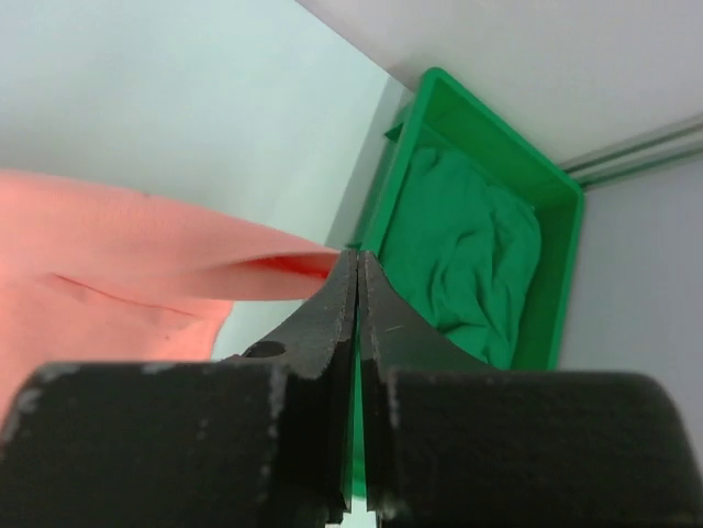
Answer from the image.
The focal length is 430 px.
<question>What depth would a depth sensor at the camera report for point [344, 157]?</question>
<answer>Approximately 404 mm</answer>
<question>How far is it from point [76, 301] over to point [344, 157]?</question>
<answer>Approximately 247 mm</answer>
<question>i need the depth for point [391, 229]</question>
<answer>Approximately 377 mm</answer>
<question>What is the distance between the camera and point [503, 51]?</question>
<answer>Approximately 388 mm</answer>
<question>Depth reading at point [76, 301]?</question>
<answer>Approximately 289 mm</answer>
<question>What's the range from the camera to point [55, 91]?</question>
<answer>Approximately 292 mm</answer>
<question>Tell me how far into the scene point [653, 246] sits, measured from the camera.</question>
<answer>Approximately 409 mm</answer>
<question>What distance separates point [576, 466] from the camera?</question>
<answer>Approximately 35 mm</answer>
